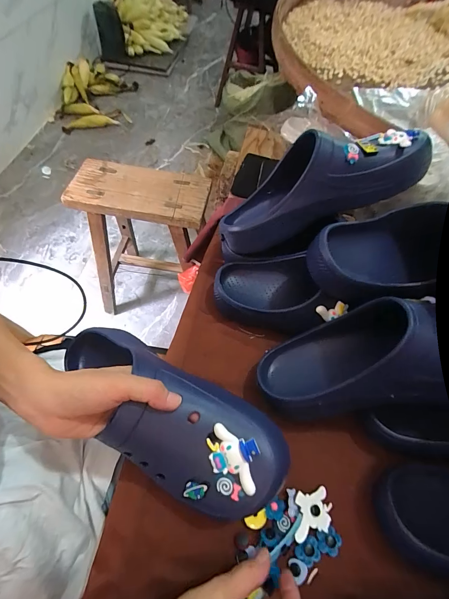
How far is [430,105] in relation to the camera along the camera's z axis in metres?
0.618

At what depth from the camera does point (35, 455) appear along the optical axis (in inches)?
12.72

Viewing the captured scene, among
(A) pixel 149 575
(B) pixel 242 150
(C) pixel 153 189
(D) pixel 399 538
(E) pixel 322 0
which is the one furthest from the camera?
(E) pixel 322 0

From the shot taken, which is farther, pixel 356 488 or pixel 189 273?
pixel 189 273

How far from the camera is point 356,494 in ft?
1.081

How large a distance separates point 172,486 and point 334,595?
0.642 feet

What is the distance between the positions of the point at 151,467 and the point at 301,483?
0.170m

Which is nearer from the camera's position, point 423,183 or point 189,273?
point 423,183

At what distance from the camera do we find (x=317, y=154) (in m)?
0.345

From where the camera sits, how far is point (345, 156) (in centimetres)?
34.0

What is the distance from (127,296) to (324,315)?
3.214 feet

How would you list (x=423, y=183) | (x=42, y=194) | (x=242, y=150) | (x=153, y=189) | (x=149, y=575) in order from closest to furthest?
(x=149, y=575) < (x=423, y=183) < (x=242, y=150) < (x=153, y=189) < (x=42, y=194)

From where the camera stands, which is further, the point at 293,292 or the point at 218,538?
the point at 293,292

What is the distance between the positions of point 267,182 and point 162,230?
1044 millimetres

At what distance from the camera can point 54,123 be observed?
191.4cm

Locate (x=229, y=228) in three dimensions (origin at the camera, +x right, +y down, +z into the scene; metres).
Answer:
(0.007, -0.095, 0.386)

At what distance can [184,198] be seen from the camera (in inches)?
29.26

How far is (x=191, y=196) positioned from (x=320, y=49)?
0.532 metres

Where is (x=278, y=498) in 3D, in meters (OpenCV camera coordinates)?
(0.059, 0.217, 0.315)

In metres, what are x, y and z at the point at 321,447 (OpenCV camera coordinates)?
(0.115, 0.176, 0.344)

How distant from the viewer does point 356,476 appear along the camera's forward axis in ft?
1.103

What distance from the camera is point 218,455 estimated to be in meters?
0.249

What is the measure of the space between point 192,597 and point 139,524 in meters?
0.100
